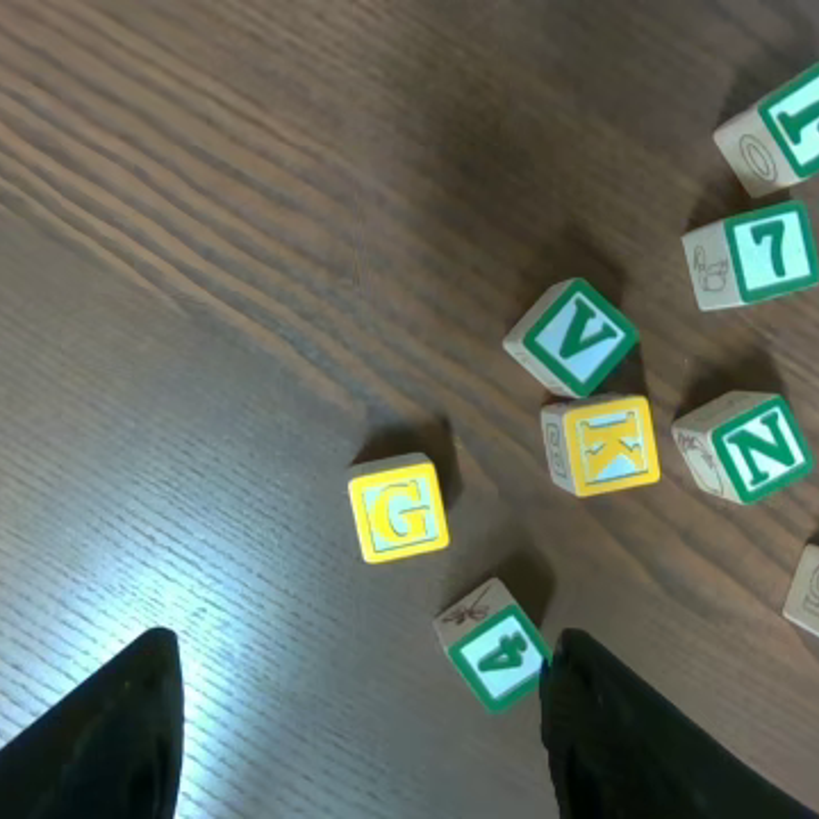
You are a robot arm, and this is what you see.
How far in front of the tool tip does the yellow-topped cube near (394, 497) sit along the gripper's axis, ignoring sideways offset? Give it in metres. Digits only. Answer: 0.142
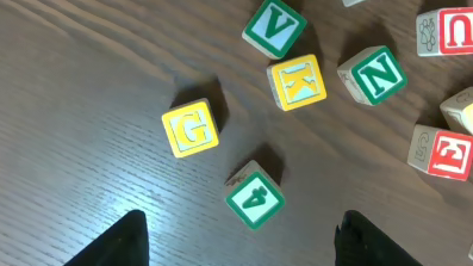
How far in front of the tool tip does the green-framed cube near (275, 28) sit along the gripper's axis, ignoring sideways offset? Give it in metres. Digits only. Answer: 0.169
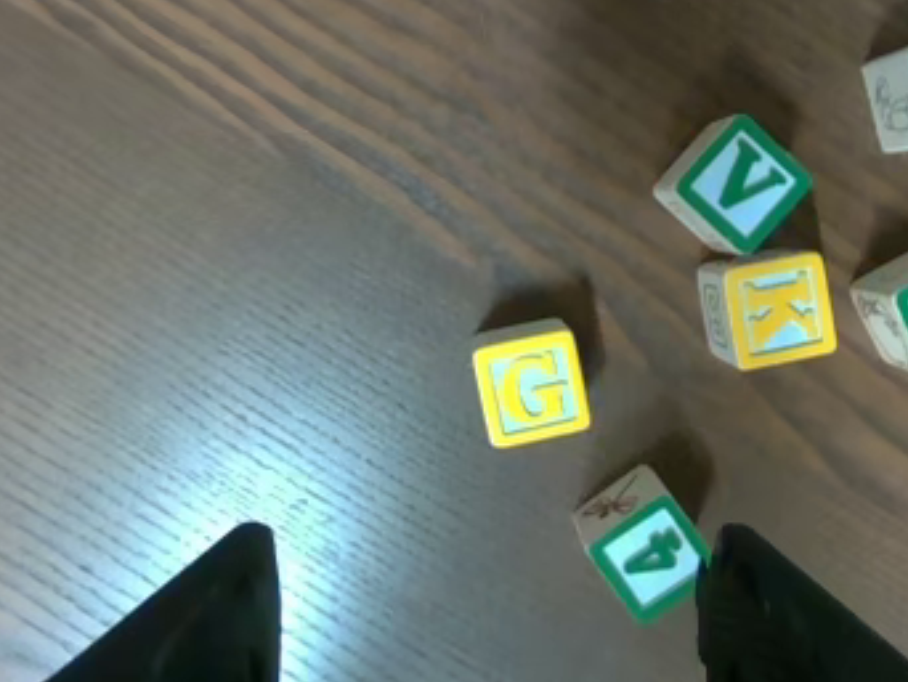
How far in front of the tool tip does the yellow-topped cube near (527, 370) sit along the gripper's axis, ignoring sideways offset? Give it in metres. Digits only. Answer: 0.142
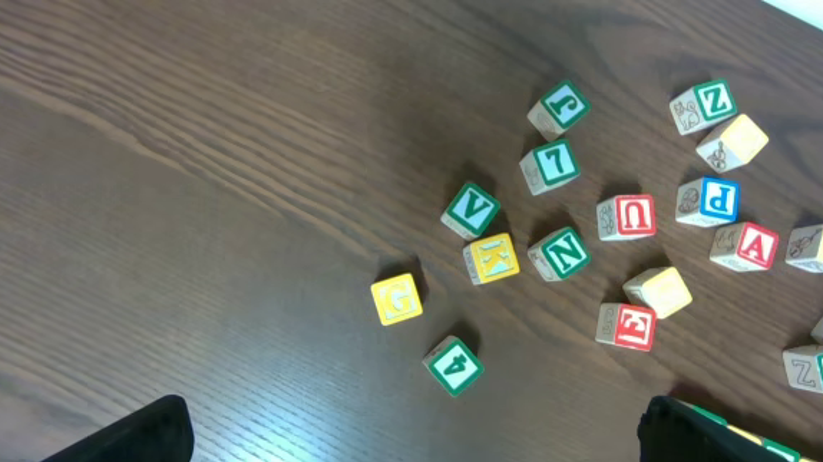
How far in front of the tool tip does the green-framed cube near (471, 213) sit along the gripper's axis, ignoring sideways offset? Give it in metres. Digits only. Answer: 0.245
